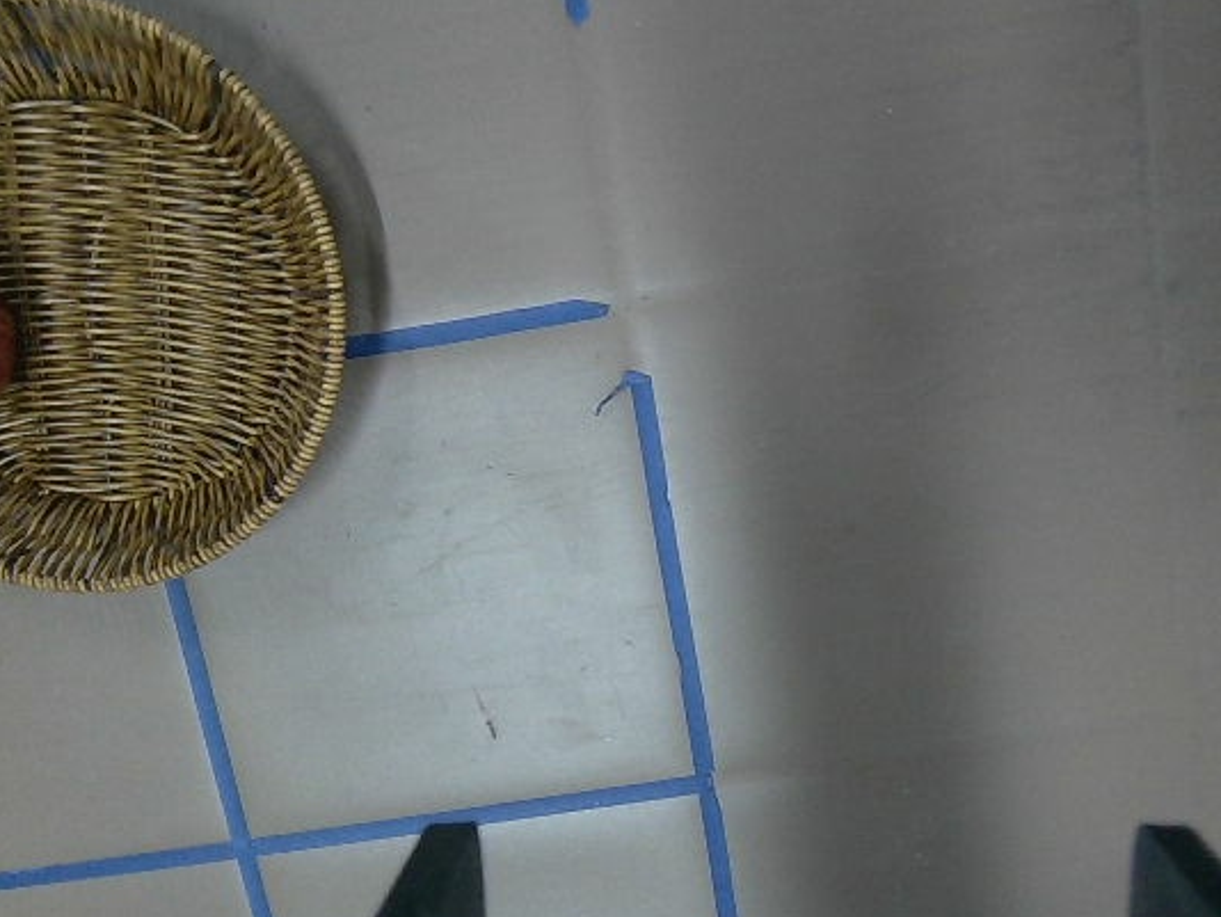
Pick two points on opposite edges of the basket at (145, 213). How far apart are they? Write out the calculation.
True size ≈ 23.2 cm
Edge pixels: (152, 19), (152, 581)
Size in the image = 581 − 19 = 562 px
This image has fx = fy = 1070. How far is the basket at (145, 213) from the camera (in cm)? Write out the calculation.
Distance = focal length × true size / size in the image = 1070 × 23.2 / 562 = 44.2 cm
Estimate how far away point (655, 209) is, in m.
0.470
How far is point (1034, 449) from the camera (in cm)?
49.4
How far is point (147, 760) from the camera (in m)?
0.530
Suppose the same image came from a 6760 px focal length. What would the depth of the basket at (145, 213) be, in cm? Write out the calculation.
Distance = focal length × true size / size in the image = 6760 × 23.2 / 562 = 279.1 cm
